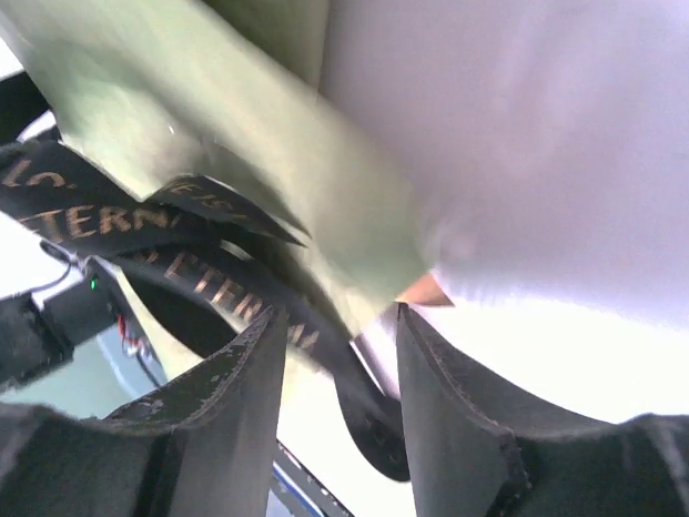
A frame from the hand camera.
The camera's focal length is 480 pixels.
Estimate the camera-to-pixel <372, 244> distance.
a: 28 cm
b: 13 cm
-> b
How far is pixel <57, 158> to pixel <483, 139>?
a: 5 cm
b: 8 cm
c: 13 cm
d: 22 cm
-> c
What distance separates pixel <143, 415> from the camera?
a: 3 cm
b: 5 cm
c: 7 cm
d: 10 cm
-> c
